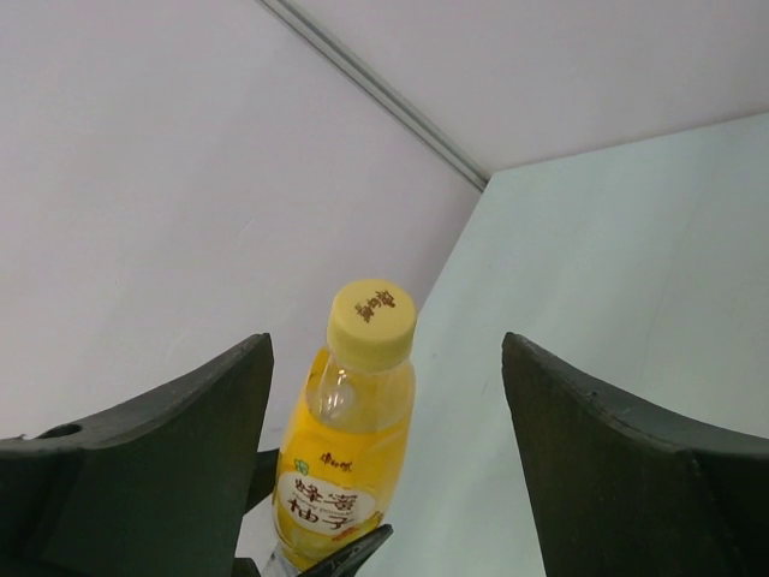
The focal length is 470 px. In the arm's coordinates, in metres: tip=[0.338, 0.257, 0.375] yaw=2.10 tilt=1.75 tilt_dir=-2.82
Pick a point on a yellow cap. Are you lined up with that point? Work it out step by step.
Yellow cap: at (373, 321)
Spot straight below the gripper: below the image
Gap right in the image ≈ -0.002 m
Gap up in the image ≈ 0.012 m
Image right, in the arm's axes = (cos(yaw), sin(yaw)) = (cos(2.10), sin(2.10)) = (-0.505, 0.863)
Image up, in the arm's axes = (-sin(yaw), cos(yaw)) = (-0.863, -0.505)
Move = gap right * image right + gap up * image up = -0.002 * (-0.505, 0.863) + 0.012 * (-0.863, -0.505) = (-0.009, -0.008) m
New position = tip + move = (0.338, 0.257) + (-0.009, -0.008) = (0.329, 0.249) m
Length of the move = sqrt((-0.009)^2 + (-0.008)^2) = 0.012 m
Lined up (within 0.02 m)? 0.012 < 0.02, so yes
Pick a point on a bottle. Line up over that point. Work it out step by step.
Bottle: at (343, 450)
Spot straight below the gripper: below the image
Gap right in the image ≈ -0.060 m
Gap up in the image ≈ 0.007 m
Image right, in the arm's axes = (cos(yaw), sin(yaw)) = (cos(2.10), sin(2.10)) = (-0.505, 0.863)
Image up, in the arm's axes = (-sin(yaw), cos(yaw)) = (-0.863, -0.505)
Move = gap right * image right + gap up * image up = -0.060 * (-0.505, 0.863) + 0.007 * (-0.863, -0.505) = (0.024, -0.055) m
New position = tip + move = (0.338, 0.257) + (0.024, -0.055) = (0.362, 0.202) m
Length of the move = sqrt(0.024^2 + (-0.055)^2) = 0.060 m
Lined up before the move (within 0.02 m)? 0.060 >= 0.02, so no
